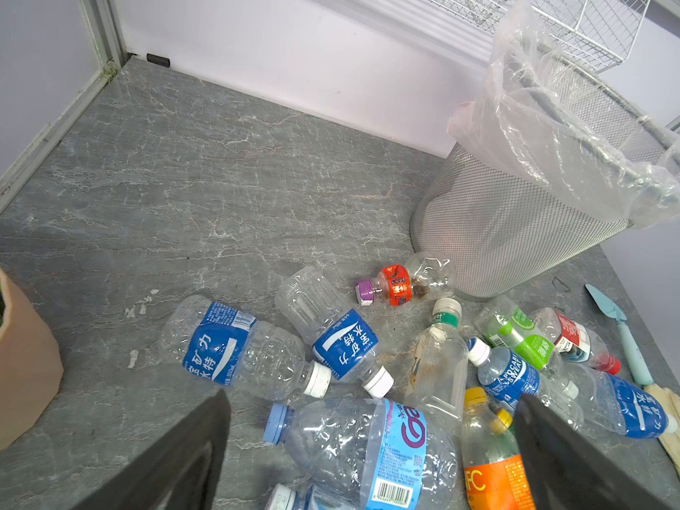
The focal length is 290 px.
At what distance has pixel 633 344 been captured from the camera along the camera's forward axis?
507mm

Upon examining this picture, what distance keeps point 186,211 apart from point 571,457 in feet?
1.468

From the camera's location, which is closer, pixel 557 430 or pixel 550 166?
pixel 557 430

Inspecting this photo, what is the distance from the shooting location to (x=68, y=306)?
0.319 metres

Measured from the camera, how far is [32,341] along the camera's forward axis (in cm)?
22.6

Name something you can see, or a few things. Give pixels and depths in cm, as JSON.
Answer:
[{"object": "bin", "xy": [502, 230], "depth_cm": 35.1}, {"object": "light blue trowel", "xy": [634, 354], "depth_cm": 50.0}]

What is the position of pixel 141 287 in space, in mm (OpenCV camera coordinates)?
(-224, 34, 348)

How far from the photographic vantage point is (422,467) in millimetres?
284

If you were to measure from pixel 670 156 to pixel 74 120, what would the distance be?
798 mm

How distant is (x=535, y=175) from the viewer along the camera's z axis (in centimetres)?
27.5

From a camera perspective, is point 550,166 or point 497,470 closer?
point 550,166

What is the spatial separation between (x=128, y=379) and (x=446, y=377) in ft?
1.097

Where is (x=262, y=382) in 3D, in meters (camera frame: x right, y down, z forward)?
(-0.074, 0.115, 0.287)

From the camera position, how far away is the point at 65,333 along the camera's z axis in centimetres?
30.7

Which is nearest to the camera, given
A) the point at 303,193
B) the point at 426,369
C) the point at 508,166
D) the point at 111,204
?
the point at 508,166

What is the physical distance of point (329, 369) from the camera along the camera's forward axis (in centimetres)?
31.7

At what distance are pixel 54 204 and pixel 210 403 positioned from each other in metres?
0.417

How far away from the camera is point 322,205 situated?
489 millimetres
